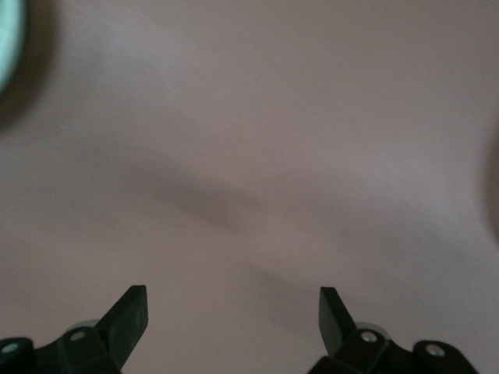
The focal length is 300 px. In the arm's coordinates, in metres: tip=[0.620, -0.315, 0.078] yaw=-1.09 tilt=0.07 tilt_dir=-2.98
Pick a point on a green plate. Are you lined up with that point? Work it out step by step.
Green plate: at (18, 23)
Spot straight below the gripper: (241, 250)
Offset right in the picture ≈ -0.142 m
Offset up in the picture ≈ 0.169 m
Picture right, in the arm's axes = (cos(yaw), sin(yaw)) = (cos(-1.09), sin(-1.09)) = (0.462, -0.887)
Picture up, in the arm's axes = (-sin(yaw), cos(yaw)) = (0.887, 0.462)
Move = offset right · picture right + offset up · picture up = -0.142 · (0.462, -0.887) + 0.169 · (0.887, 0.462) = (0.084, 0.204) m
Goal = tip + move = (0.620, -0.315) + (0.084, 0.204) = (0.704, -0.111) m
Length of the move = √(0.084² + 0.204²) = 0.221 m
Lined up (within 0.02 m)? 0.221 ≥ 0.02, so no
